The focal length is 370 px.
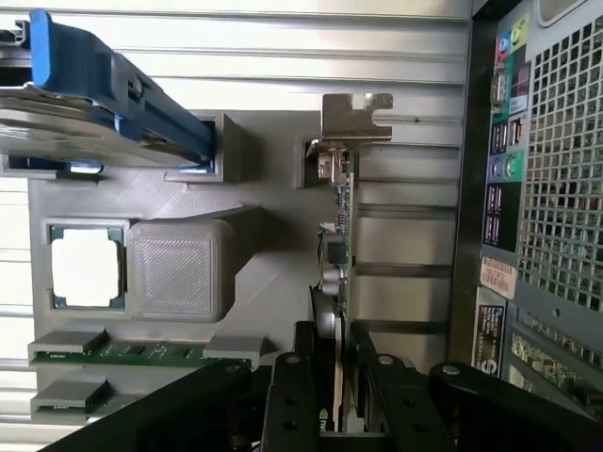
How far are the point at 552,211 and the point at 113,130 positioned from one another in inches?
7.04

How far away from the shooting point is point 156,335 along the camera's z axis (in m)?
0.251

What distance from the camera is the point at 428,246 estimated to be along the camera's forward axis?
248mm

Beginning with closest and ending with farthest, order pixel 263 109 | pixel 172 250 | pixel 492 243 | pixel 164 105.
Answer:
pixel 172 250 < pixel 164 105 < pixel 492 243 < pixel 263 109

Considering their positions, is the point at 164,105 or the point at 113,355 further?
the point at 113,355

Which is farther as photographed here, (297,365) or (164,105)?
(164,105)

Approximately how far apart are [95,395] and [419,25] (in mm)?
320

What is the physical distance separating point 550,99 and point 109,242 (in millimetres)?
252

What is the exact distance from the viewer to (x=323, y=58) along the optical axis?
9.39 inches

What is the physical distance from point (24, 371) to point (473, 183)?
1.091ft

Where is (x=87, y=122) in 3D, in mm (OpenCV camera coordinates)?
(-63, -32, 109)

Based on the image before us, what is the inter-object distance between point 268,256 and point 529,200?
0.151m

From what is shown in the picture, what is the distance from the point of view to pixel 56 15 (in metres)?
0.241

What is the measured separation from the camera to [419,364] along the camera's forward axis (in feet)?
0.833

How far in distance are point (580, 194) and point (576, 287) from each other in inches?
1.47

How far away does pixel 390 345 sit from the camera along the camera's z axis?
0.253 metres

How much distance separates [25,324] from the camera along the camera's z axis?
0.259 m

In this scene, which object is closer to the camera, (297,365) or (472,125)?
(297,365)

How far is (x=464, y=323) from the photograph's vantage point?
0.770 feet

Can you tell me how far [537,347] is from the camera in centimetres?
20.0

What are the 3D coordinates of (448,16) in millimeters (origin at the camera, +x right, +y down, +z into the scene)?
(94, -136, 233)

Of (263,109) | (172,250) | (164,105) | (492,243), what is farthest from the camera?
(263,109)

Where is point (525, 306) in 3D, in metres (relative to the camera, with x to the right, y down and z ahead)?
(0.110, 0.038, 0.181)
